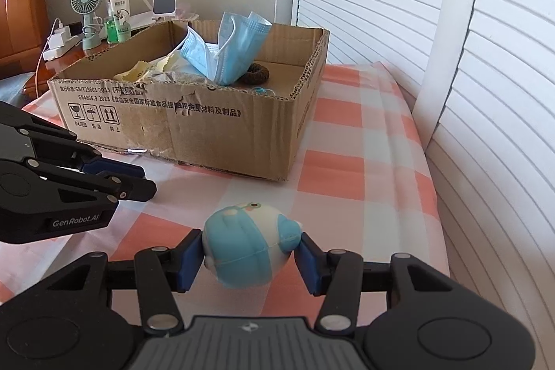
Question: The round blue plush toy or the cardboard box: which one is nearer the camera?
Answer: round blue plush toy

Question: Would you mind estimating how wide the round blue plush toy is? Answer in cm. No need to be exact.
Answer: 4

